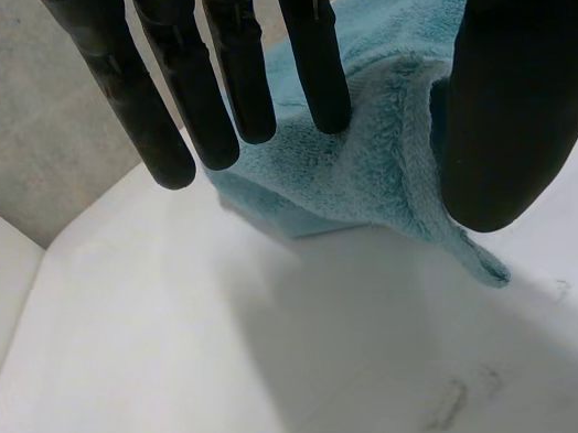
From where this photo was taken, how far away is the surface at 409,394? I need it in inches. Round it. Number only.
5
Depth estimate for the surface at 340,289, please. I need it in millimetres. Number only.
184
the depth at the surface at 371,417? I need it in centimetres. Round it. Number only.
13
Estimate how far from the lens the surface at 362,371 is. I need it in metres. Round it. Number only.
0.15
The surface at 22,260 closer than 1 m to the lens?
Yes
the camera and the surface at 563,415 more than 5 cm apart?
Yes
